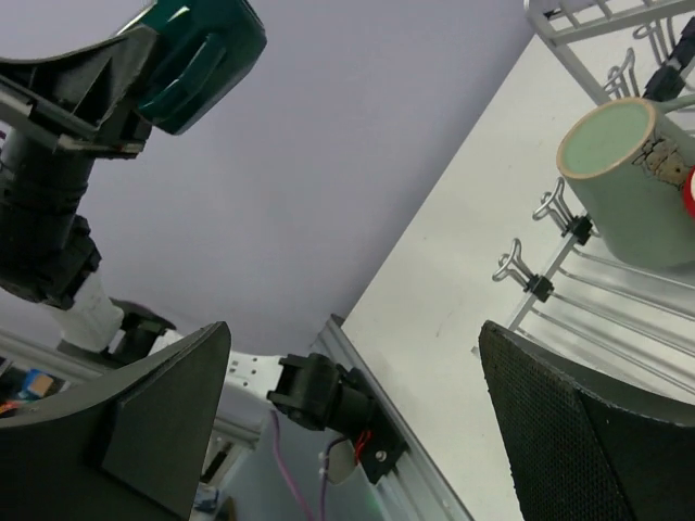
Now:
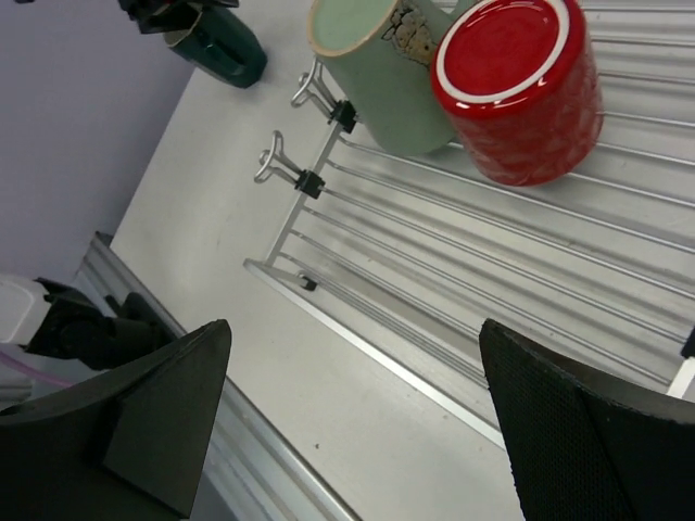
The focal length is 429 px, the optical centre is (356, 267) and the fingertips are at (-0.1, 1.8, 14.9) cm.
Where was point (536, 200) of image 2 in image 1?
out of view
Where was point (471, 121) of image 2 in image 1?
out of view
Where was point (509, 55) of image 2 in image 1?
out of view
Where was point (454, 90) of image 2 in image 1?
out of view
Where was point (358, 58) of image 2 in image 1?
[606, 180]
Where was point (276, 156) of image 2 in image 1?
[513, 260]
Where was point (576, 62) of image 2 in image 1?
out of view
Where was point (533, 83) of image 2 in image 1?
out of view
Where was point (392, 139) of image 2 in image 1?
[632, 250]
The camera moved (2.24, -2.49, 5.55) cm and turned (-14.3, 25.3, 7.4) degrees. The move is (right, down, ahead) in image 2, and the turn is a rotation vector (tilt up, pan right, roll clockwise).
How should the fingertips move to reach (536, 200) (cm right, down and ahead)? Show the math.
Same point in image 1: out of view, so can't triangulate
Depth by eye ≈ 32.3 cm
Right of the camera ≈ 13.7 cm
Down from the camera ≈ -5.1 cm
Offset = (right, down, depth) - fingertips = (13.7, -5.1, 32.3) - (-0.1, 1.8, 14.9) = (13.8, -6.9, 17.4) cm
Would closing now pinch that exact spot? no
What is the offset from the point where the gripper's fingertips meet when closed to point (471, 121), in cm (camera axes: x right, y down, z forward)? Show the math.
Same point in image 1: out of view, so can't triangulate
Depth by eye ≈ 23.0 cm
Right of the camera = (x - centre x) · depth / focal length = (471 - 356) · 23.0 / 429 = 6.2 cm
Down from the camera = (y - centre y) · depth / focal length = (121 - 267) · 23.0 / 429 = -7.8 cm
Offset = (right, down, depth) - fingertips = (6.2, -7.8, 23.0) - (-0.1, 1.8, 14.9) = (6.3, -9.6, 8.1) cm
Would closing now pinch that exact spot? no
